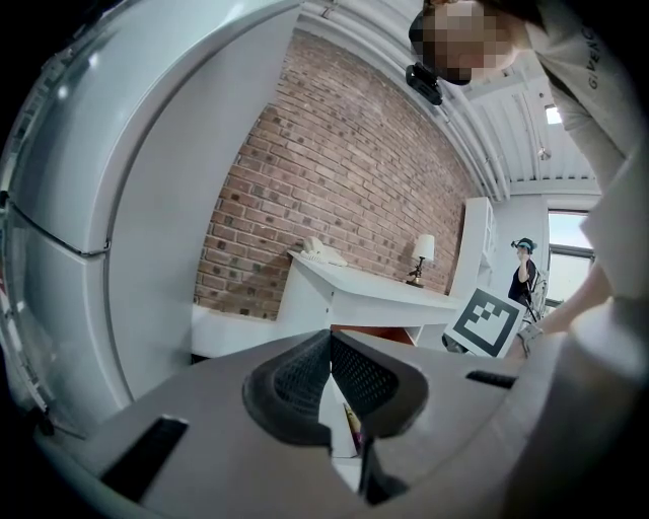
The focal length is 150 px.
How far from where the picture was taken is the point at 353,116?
2.512 ft

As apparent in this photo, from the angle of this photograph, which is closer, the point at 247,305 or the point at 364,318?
the point at 364,318

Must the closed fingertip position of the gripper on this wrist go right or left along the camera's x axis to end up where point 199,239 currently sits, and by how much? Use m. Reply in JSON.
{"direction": "left", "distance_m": 0.480}

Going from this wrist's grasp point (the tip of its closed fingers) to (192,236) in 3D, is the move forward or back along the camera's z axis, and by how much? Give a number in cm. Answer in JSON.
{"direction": "forward", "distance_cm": 29.9}

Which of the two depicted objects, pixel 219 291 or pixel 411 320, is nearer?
pixel 411 320

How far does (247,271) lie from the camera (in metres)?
0.68

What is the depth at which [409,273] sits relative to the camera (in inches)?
40.90

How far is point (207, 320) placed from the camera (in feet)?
1.94

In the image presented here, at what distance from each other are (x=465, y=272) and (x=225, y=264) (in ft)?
6.58

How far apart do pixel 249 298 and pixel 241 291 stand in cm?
5.3

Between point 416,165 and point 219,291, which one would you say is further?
point 416,165

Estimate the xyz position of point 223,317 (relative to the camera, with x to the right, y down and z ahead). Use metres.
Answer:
(-0.493, 0.292, 0.633)

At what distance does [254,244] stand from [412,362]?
0.73m

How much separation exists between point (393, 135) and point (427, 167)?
440 mm

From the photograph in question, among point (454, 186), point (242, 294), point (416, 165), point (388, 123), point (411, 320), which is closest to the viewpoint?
point (411, 320)

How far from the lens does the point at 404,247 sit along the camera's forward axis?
1.06 metres

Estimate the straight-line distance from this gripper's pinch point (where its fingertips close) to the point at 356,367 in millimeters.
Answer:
35

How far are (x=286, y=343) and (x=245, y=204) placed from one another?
71.4 cm

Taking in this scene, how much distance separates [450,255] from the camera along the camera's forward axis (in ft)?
4.54

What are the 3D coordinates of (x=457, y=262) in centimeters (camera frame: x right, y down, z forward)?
(142.6, 4.9, 134.9)

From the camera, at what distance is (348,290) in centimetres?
20.4

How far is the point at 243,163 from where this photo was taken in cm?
60.1

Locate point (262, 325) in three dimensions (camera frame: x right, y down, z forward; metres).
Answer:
(-0.320, 0.346, 0.703)

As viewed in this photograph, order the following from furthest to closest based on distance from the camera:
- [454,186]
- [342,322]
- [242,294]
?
[454,186]
[242,294]
[342,322]

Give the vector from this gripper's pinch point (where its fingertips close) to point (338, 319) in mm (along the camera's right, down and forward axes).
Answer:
(15, 60, 156)

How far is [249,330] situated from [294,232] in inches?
21.45

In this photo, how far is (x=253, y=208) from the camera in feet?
2.14
